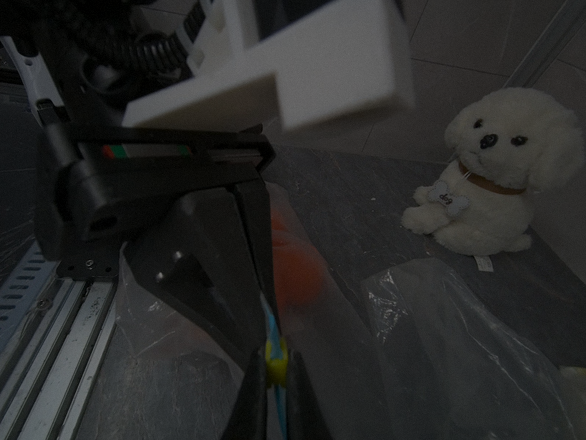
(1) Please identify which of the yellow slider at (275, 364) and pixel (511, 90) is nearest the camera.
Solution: the yellow slider at (275, 364)
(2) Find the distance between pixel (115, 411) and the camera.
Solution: ~21.1 cm
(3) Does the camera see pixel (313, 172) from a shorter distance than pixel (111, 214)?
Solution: nope
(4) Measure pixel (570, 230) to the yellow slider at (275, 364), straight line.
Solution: ~64.1 cm
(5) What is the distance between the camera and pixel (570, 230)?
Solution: ~47.0 cm
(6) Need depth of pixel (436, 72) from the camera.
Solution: ~55.1 cm
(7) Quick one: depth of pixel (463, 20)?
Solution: ~49.6 cm
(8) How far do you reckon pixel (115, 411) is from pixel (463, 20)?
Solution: ~77.1 cm
